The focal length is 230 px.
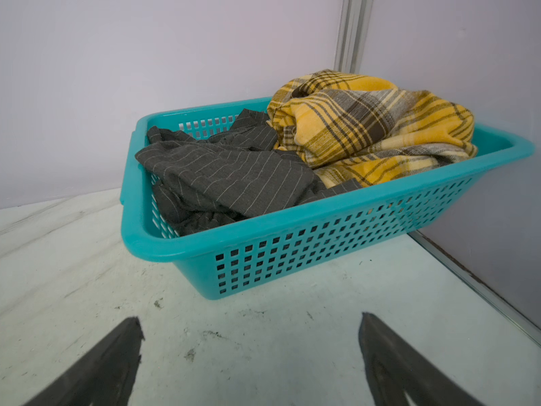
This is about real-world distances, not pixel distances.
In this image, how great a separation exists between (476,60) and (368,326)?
0.986ft

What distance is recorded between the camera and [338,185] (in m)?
0.234

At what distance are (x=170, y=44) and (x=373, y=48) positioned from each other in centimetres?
30.9

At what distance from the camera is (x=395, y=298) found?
0.225m

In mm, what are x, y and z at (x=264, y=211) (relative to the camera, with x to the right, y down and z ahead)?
(-6, 7, 184)

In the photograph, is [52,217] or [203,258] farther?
[52,217]

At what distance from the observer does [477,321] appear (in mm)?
214

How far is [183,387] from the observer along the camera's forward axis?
0.523 feet

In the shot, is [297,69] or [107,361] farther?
[297,69]

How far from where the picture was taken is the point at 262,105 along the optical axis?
35.7cm

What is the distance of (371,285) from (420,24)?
30.2cm

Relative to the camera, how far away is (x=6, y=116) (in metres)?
0.279

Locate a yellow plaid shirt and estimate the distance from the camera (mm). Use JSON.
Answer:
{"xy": [372, 122], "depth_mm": 259}

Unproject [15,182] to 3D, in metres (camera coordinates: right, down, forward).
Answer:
(-0.407, -0.030, 0.320)

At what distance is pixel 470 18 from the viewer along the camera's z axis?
252mm

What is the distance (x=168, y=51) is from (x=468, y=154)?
1.253 feet

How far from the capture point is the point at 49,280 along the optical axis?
8.48 inches

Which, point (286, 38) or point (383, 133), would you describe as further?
point (286, 38)

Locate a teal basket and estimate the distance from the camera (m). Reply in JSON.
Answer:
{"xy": [312, 246], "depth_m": 0.206}
